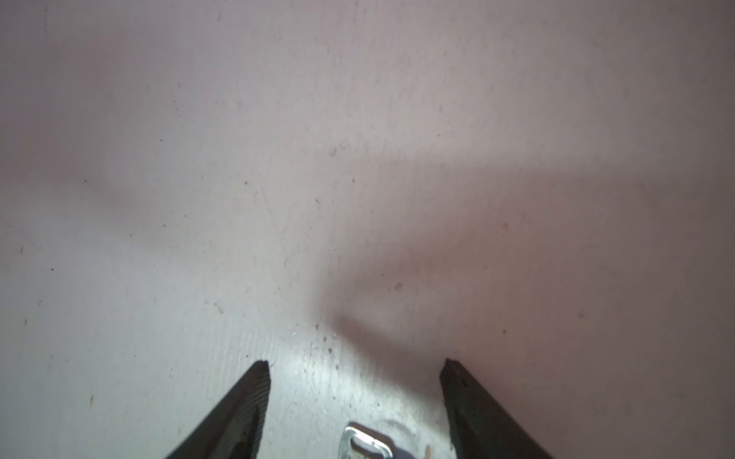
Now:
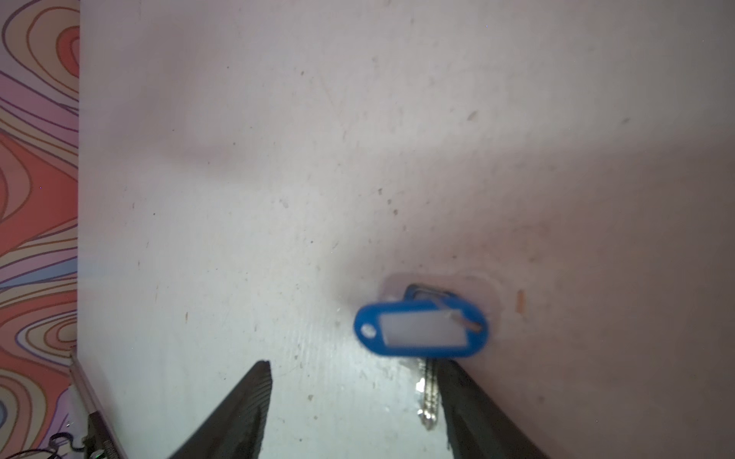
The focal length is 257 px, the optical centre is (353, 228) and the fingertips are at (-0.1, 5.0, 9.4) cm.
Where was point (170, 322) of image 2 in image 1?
[69, 403]
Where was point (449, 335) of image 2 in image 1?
out of view
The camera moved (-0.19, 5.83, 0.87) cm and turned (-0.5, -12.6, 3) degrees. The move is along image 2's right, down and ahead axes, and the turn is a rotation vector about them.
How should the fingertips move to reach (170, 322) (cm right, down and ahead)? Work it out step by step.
In image 1: (69, 403)
Lens distortion: small
Corrected for the turn = (69, 403) rotated by (0.5, 12.6, -3) degrees = (179, 380)
Shift in y = 380 - 322 = 58 px
Pixels from centre = 380 - 228 = 152 px
Depth = (focal length * move down - pixels from centre * move ahead) / shift = (257 * 5.83 - 152 * 0.87) / 58 = (1498.31 - 132.24) / 58 = 1366.07 / 58 = 23.6 cm
Right of the camera ~ -16.7 cm
Down from the camera ~ 8.1 cm
From the fingertips = (right, down, depth) - fingertips = (-16.7, 8.1, 23.6) - (-0.1, 5.0, 9.4) = (-16.6, 3.1, 14.2) cm
Is that point where the fingertips would close? no
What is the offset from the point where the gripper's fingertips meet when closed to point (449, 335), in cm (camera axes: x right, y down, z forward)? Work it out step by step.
In image 1: out of view, so can't triangulate
Estimated depth ~ 9.1 cm
Right of the camera ~ 3.4 cm
Down from the camera ~ 3.6 cm
From the fingertips = (right, down, depth) - fingertips = (3.4, 3.6, 9.1) - (-0.1, 5.0, 9.4) = (3.5, -1.4, -0.3) cm
Is that point where the fingertips would close? maybe
